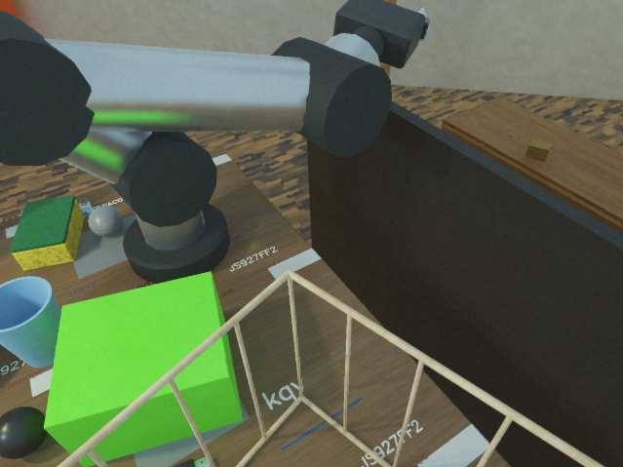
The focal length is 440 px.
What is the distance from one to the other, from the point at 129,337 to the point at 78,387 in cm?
5.4

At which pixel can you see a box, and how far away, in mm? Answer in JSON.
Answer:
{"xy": [132, 359], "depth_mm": 371}

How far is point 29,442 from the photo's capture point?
37.7 centimetres

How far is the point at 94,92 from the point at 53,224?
28.0 cm

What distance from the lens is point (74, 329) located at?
39.6 cm

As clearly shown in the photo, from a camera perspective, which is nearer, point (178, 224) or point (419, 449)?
point (419, 449)

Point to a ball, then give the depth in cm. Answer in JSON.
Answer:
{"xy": [105, 221], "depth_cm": 58.0}

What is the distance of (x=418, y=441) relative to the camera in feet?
1.29

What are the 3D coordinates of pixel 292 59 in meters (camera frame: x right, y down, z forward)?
(-0.019, -0.177, 0.448)

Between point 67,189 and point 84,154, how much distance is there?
1.93 metres

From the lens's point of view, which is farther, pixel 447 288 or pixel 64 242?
pixel 447 288

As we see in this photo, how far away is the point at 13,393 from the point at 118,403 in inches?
7.09

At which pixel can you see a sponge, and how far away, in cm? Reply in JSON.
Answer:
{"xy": [48, 233], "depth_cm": 55.8}

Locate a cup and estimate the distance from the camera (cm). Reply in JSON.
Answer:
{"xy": [35, 330], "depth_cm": 42.0}

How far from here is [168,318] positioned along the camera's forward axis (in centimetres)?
40.1

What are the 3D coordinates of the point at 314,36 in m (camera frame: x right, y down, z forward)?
(0.018, -1.214, 2.709)

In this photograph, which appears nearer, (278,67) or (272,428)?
(272,428)

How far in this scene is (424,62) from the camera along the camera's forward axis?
266.5 centimetres

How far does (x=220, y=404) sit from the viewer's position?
1.253 feet

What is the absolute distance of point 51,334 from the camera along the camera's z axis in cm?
44.0

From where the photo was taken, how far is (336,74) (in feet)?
1.40
